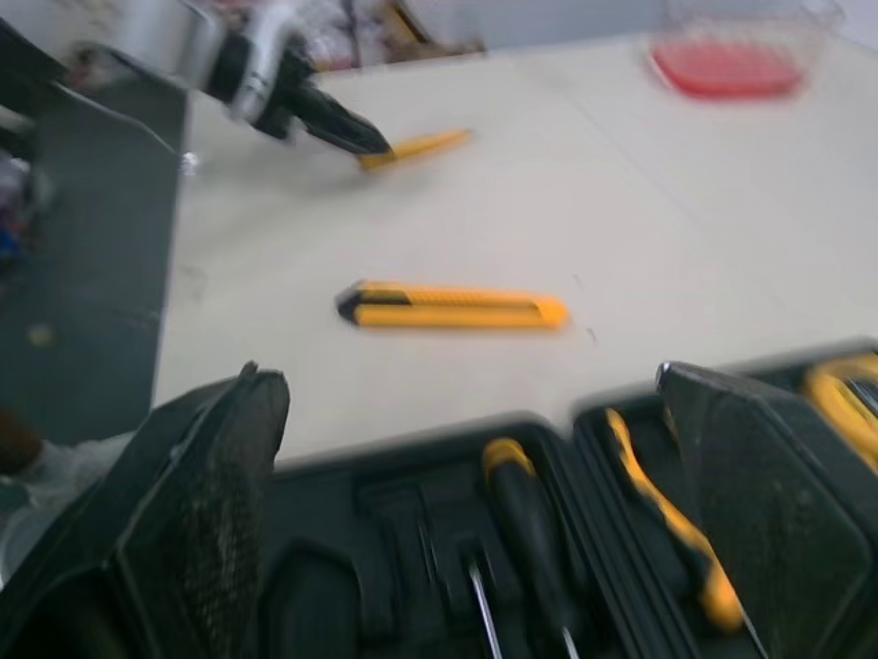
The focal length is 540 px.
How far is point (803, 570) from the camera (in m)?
0.06
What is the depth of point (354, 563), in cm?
22.2
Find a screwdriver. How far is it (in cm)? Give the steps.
Location: (523, 504)
Endpoints: (516, 556), (558, 540)
Span in pixels = √((558 - 516)² + (556 - 540)²) = 45 px
Physical span ≈ 1.8 cm
Distance from the camera = focal length × physical span / span in pixels = 540 × 1.8 / 45 = 21.6 cm
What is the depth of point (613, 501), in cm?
22.5
